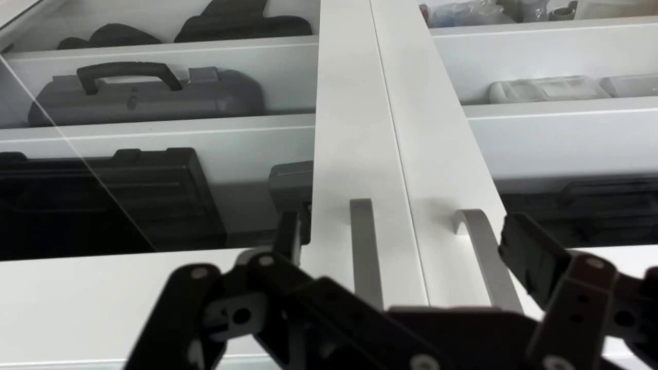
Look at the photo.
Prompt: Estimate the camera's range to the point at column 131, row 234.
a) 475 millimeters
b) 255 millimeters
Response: a

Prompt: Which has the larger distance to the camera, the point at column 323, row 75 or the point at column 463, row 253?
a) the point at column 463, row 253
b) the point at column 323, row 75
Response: b

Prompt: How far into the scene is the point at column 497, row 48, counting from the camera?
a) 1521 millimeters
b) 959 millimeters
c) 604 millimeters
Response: c

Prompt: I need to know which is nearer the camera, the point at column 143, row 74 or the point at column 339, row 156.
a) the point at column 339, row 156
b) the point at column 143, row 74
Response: a

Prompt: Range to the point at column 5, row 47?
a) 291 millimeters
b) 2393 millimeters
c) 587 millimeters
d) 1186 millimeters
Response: c

